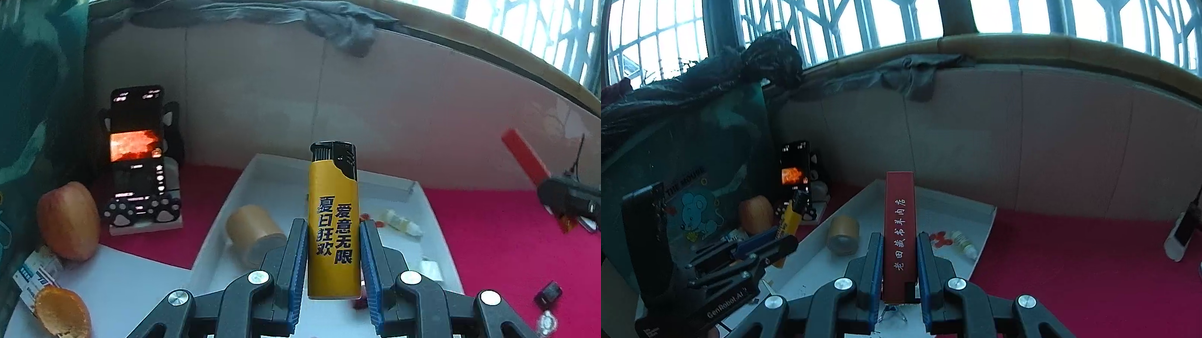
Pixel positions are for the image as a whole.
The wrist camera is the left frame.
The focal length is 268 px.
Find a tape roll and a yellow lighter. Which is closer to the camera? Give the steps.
Tape roll: pixel (253, 234), depth ~ 23.4 cm
Yellow lighter: pixel (334, 223), depth ~ 11.7 cm
Depths: 11.7 < 23.4
Closer to the camera: yellow lighter
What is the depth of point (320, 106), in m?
0.369
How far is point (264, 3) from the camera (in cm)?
29.9
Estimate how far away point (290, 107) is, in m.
0.364
